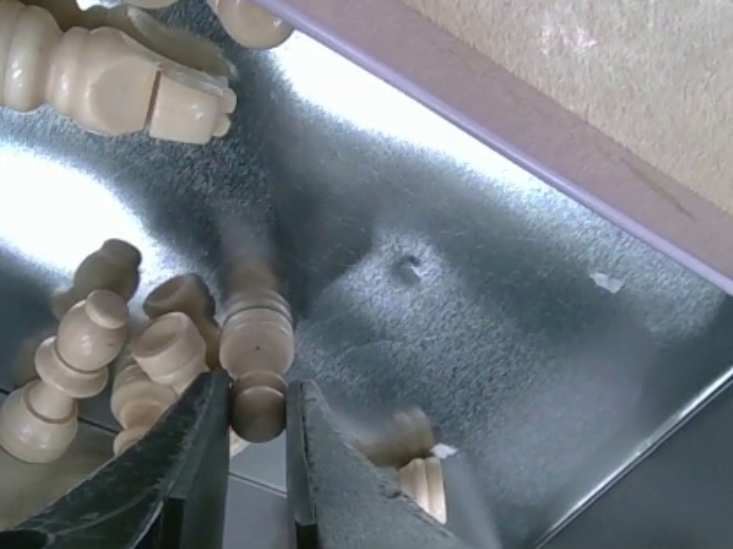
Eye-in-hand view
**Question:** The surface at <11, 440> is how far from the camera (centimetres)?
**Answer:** ~15.3 centimetres.

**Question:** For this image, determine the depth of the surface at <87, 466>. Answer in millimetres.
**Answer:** ~165 millimetres.

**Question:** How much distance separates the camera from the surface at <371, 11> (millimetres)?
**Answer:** ~107 millimetres.

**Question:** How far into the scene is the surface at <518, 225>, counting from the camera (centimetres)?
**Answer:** ~15.9 centimetres.

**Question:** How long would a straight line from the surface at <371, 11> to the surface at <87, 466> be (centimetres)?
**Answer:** ~11.7 centimetres.

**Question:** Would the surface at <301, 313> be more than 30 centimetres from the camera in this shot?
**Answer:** No.

